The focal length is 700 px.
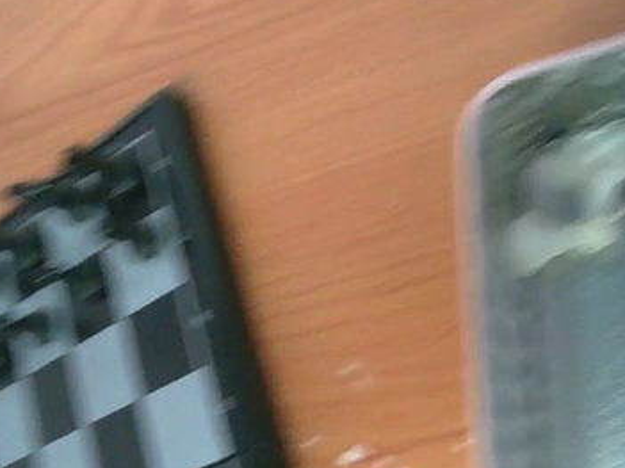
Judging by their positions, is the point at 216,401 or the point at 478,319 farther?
the point at 216,401

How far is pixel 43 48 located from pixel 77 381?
6.78 inches

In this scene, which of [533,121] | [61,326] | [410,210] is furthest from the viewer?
[61,326]

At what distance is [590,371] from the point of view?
0.178 meters

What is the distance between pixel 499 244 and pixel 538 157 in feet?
0.125

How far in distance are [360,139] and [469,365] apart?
8.3 centimetres

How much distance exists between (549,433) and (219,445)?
10.5cm

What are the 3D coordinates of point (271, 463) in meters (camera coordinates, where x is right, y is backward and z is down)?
(-0.013, -0.215, 0.073)

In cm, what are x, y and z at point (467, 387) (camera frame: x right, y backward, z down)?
(4.5, -19.8, 4.4)

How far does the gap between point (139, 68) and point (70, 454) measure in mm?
163

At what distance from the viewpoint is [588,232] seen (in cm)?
17.4

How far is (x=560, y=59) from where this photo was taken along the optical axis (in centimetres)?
15.2

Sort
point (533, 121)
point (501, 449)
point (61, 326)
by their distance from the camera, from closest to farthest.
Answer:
point (501, 449), point (533, 121), point (61, 326)

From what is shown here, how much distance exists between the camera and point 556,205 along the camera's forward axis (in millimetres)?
189

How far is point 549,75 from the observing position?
156 mm

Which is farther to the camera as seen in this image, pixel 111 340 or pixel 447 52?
pixel 111 340

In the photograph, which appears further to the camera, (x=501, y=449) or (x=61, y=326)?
(x=61, y=326)

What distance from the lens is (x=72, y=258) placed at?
28.2 centimetres

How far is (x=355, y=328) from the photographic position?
0.223 meters

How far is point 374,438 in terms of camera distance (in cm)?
21.1

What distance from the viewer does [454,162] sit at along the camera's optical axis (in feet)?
0.703

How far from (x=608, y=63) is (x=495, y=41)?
0.214 ft

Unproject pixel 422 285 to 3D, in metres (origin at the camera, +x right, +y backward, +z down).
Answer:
(0.034, -0.213, 0.016)
